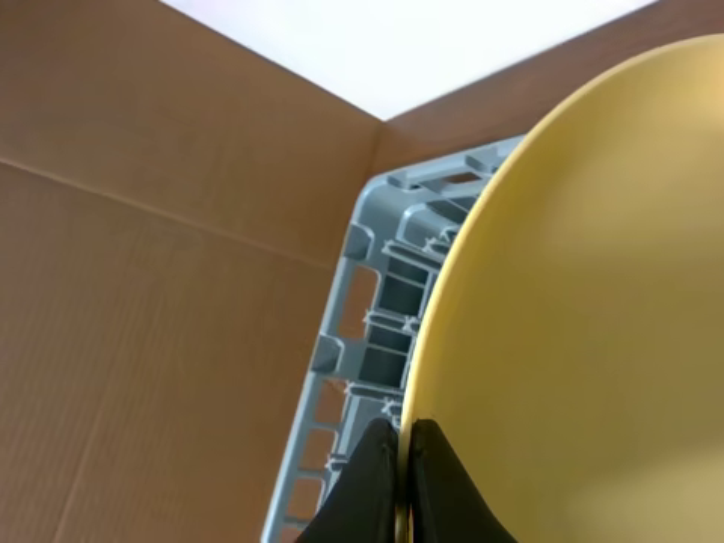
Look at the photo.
Distance, pixel (401, 335) to pixel (56, 36) (centimetres)? Digits only.

46.7

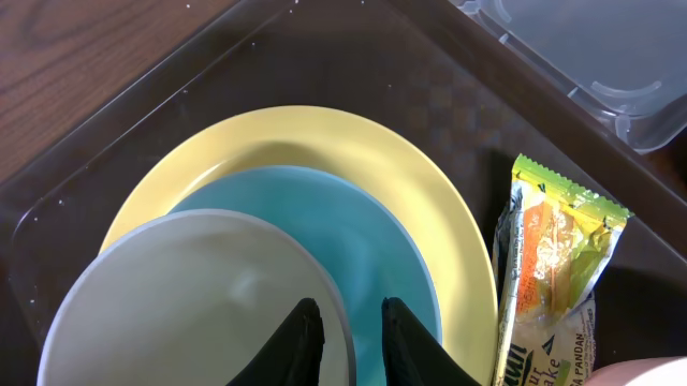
Distance, pixel (631, 172) to pixel (145, 168) (centimetres)? Digits only.

24.9

